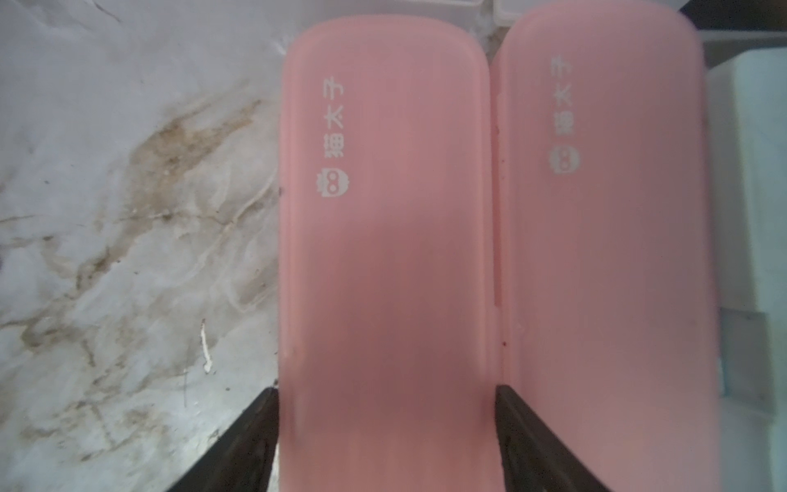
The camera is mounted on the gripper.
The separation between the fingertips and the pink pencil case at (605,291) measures 82 millimetres.
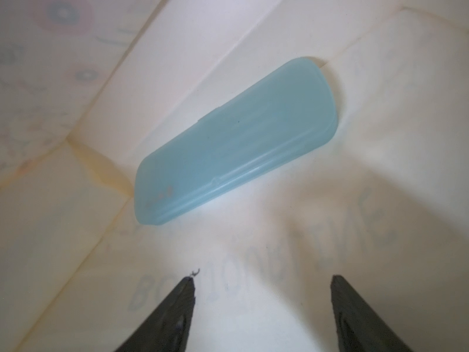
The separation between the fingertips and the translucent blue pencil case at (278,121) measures 121 millimetres.
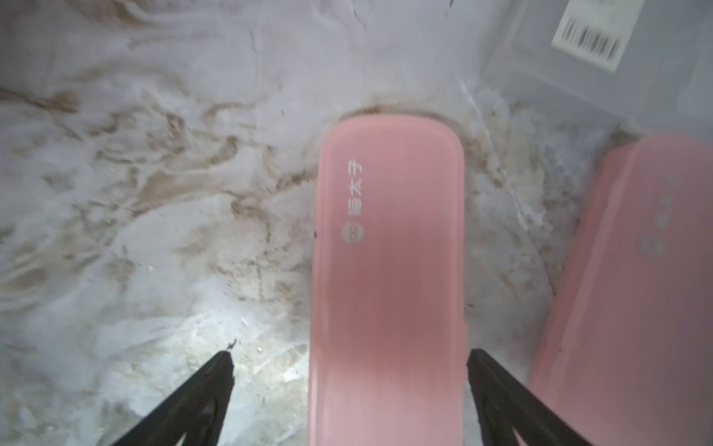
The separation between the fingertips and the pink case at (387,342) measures 28 millimetres.
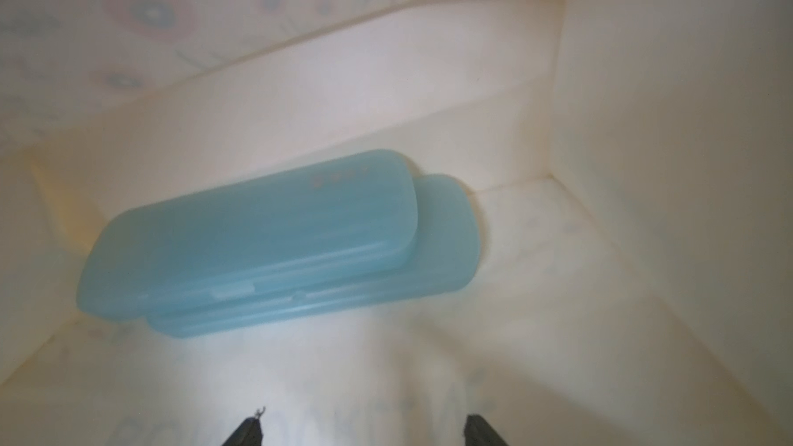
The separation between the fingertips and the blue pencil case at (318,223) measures 105 millimetres.
